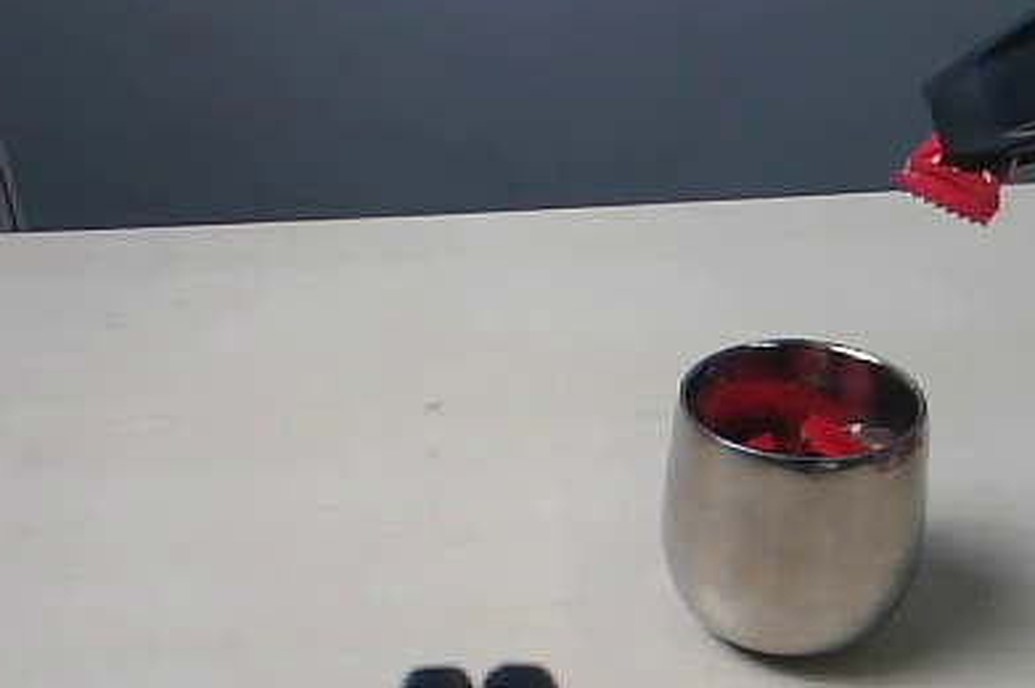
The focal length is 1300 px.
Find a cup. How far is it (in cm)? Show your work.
Pixel: (792, 551)
Opposite edges: (665, 497), (925, 497)
Apparent size = 925 - 665 = 260 px
Physical size ≈ 7.5 cm
Depth = focal length · physical size / apparent size = 1300 · 7.5 / 260 = 37.5 cm
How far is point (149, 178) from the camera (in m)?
1.03
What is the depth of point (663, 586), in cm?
44.4
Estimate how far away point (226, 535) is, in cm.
48.3
